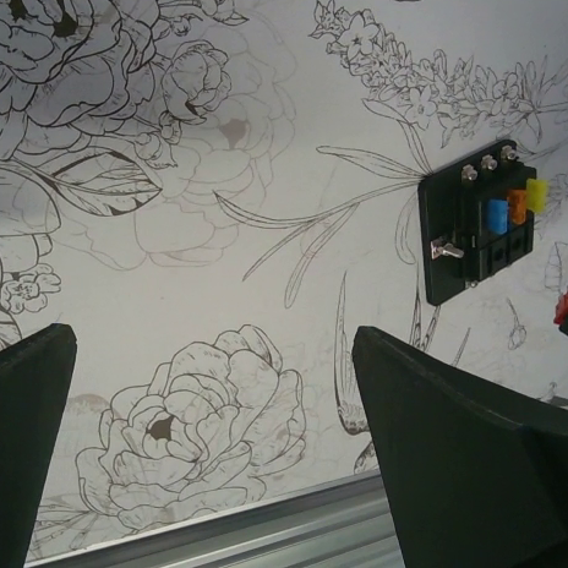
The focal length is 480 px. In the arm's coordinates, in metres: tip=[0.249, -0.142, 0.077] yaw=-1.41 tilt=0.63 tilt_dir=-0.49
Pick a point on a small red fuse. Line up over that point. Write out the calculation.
Small red fuse: pixel (567, 306)
Going straight down, the gripper lands at: (135, 259)
Offset right in the image ≈ 0.221 m
Offset up in the image ≈ -0.040 m
Image right, in the arm's axes = (cos(yaw), sin(yaw)) = (cos(-1.41), sin(-1.41)) = (0.160, -0.987)
Image up, in the arm's axes = (-sin(yaw), cos(yaw)) = (0.987, 0.160)
Move = offset right × image right + offset up × image up = 0.221 × (0.160, -0.987) + (-0.040) × (0.987, 0.160) = (-0.004, -0.225) m
Goal = tip + move = (0.249, -0.142) + (-0.004, -0.225) = (0.245, -0.367) m
Distance to move = √((-0.004)² + (-0.225)²) = 0.225 m
Lined up to begin with (within 0.02 m)? 0.225 ≥ 0.02, so no
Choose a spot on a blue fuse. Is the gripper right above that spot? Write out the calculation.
Blue fuse: pixel (496, 207)
Going straight down, the gripper lands at: (135, 259)
Offset right in the image ≈ 0.193 m
Offset up in the image ≈ 0.011 m
Image right, in the arm's axes = (cos(yaw), sin(yaw)) = (cos(-1.41), sin(-1.41)) = (0.160, -0.987)
Image up, in the arm's axes = (-sin(yaw), cos(yaw)) = (0.987, 0.160)
Move = offset right × image right + offset up × image up = 0.193 × (0.160, -0.987) + 0.011 × (0.987, 0.160) = (0.042, -0.189) m
Goal = tip + move = (0.249, -0.142) + (0.042, -0.189) = (0.291, -0.331) m
Distance to move = √(0.042² + (-0.189)²) = 0.194 m
Lined up (within 0.02 m)? 0.194 ≥ 0.02, so no
